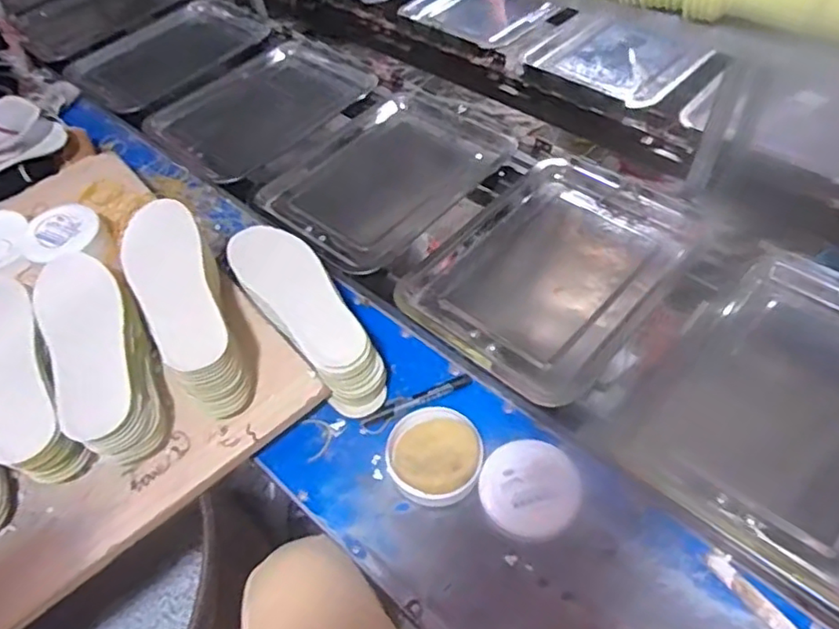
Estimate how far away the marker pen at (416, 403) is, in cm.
74.7
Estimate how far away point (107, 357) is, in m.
0.64
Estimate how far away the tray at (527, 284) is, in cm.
82.0
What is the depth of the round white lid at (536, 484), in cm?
66.5
